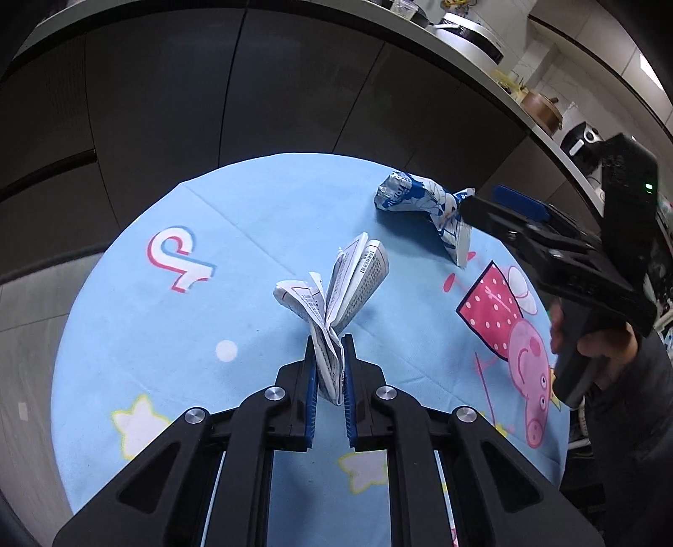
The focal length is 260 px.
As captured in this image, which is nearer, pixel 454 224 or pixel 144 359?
pixel 144 359

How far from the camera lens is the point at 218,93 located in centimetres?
41.5

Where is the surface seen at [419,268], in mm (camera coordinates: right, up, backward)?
(83, 14, -230)

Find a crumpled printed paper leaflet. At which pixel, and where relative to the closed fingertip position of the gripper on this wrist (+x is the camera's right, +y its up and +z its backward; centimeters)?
(341, 290), offset (0.5, 3.2, 1.7)

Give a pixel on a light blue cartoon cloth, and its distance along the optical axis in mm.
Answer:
(160,320), 132 mm

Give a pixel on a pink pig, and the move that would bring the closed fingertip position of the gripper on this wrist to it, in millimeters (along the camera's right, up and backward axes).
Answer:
[522,345], offset (224, -38, -103)

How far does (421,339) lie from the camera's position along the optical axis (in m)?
0.192

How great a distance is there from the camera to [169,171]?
53.6cm

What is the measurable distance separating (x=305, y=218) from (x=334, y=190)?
0.055 m

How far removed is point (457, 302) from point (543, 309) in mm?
216

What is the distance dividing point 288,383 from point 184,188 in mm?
188

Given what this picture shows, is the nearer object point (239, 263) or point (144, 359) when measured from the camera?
point (144, 359)

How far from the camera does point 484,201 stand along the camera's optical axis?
5.04 inches

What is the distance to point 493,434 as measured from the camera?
0.173ft

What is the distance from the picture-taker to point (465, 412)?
0.208ft

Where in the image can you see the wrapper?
(421, 206)

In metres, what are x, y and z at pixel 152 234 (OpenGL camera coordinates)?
(-0.130, 0.035, -0.155)

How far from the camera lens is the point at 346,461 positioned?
0.424 ft

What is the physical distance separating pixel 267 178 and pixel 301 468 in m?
0.231

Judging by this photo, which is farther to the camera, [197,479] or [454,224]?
[454,224]

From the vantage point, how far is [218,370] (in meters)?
0.133
